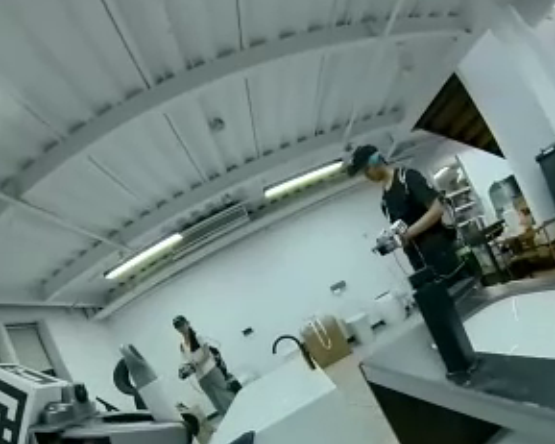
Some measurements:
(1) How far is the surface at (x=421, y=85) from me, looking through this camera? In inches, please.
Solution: 133.1 in
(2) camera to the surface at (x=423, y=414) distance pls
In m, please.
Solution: 0.662 m
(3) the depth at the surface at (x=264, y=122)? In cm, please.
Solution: 324.2 cm
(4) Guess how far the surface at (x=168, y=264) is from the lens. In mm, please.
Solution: 4577 mm
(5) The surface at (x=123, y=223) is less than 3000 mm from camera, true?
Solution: no
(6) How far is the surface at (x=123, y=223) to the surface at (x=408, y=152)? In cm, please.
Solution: 400.4 cm
